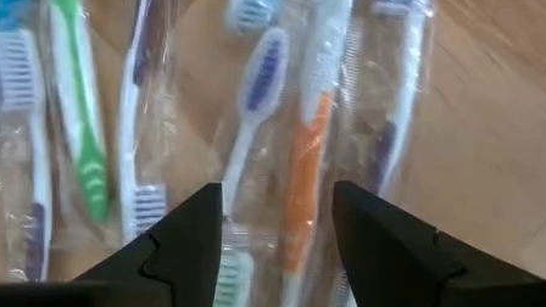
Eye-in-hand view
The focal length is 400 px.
what is distance between the green-handled brush near 74,79 and the purple-bristled brush near 256,91

It comes to 65 millimeters.

How far does the camera sit from the orange-handled brush near 310,172?

130 millimeters from the camera.

I'd like the distance from the camera to the green-handled brush near 74,79.

Roughly 134 millimeters from the viewpoint.

Please determine how far apart the surface at 450,178 and the orange-handled brush near 310,172 are.

Estimated: 43 millimeters.

